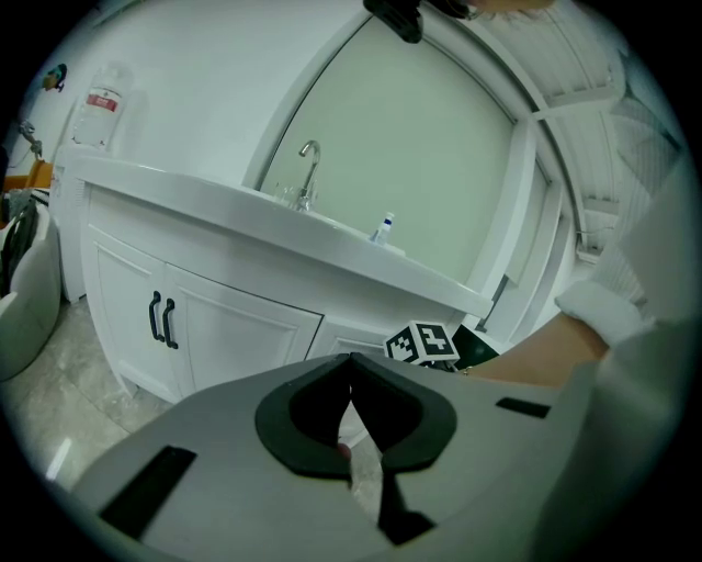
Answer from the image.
how far behind the point at (384, 223), depth-wise, is the point at (480, 285)?

The point at (480, 285) is 0.423 metres farther back.

Let me know the depth of the point at (425, 217).

It's 0.921 metres away.

At what distance from the camera does the cupboard doors located at (207, 329) appear?

0.242 metres from the camera.

